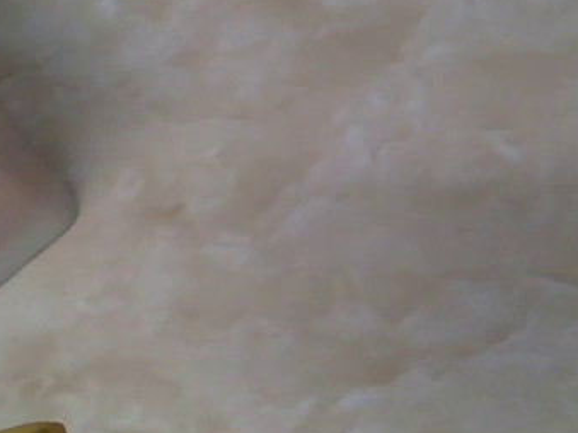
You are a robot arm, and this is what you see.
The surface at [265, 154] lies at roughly 30 centimeters from the camera.
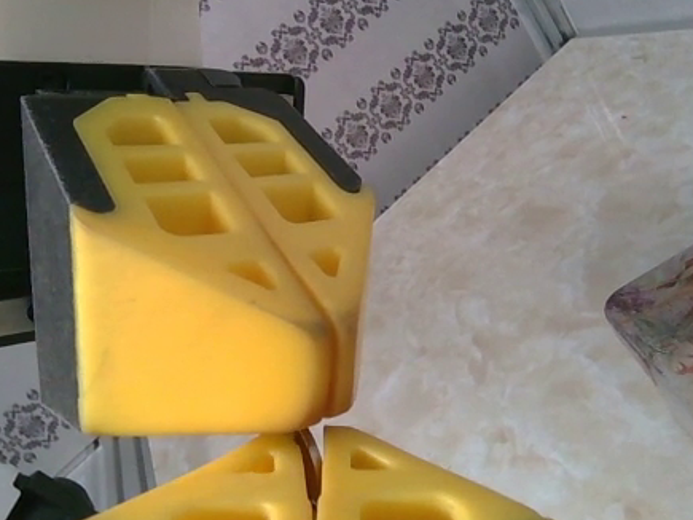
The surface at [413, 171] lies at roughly 84 centimeters from the camera.
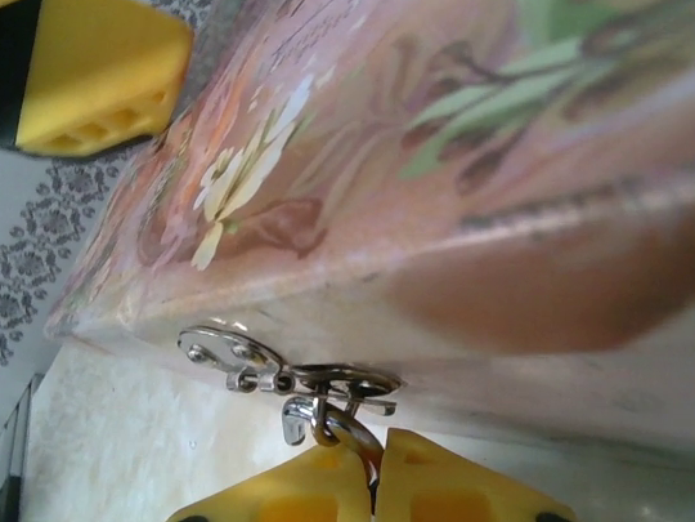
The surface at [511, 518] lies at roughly 6 centimeters from the camera.
